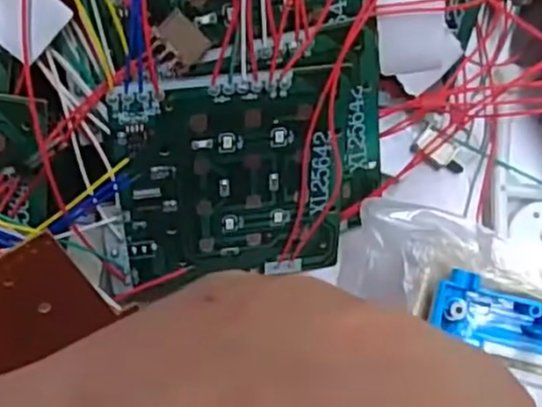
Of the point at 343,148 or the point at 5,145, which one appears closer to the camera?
the point at 5,145

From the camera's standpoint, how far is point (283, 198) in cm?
21.6

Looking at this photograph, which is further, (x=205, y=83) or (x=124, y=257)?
(x=124, y=257)

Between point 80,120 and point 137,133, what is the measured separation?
16 mm

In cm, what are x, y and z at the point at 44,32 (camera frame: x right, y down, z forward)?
(-5.5, -4.1, 16.9)

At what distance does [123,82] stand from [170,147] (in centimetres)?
2.4

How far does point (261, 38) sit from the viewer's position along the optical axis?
0.611 feet

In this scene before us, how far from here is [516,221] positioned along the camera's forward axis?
0.749ft

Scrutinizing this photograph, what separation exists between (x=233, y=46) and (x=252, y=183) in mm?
45

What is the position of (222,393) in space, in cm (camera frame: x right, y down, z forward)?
(-0.8, 3.0, 11.0)

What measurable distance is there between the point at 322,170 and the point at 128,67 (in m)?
0.067

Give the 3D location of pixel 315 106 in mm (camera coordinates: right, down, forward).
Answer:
(13, -27, 198)

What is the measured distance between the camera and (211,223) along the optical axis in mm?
216

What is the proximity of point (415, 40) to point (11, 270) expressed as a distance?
132mm

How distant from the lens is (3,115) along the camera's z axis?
187 mm

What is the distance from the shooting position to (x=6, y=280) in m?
0.183

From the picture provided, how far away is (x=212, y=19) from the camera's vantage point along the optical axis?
7.21 inches

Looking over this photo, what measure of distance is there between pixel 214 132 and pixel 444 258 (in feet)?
0.248

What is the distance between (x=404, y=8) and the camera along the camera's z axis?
0.666ft

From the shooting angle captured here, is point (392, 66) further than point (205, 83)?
Yes

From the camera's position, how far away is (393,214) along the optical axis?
0.209 metres
